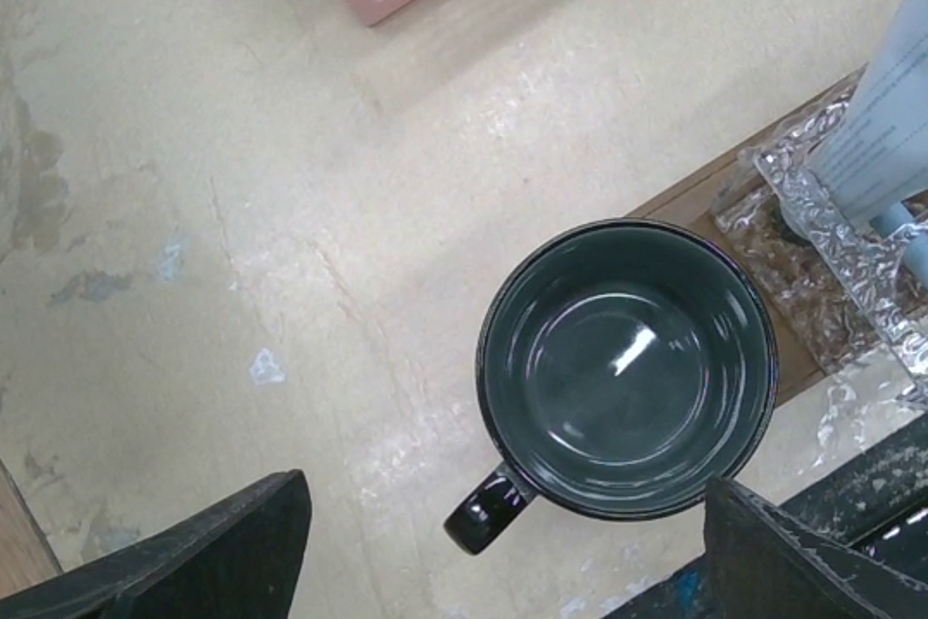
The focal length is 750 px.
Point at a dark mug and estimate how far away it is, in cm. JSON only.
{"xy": [625, 354], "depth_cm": 30.2}
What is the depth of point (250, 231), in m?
0.348
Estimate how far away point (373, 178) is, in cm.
34.5
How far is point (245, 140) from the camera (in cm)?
34.9
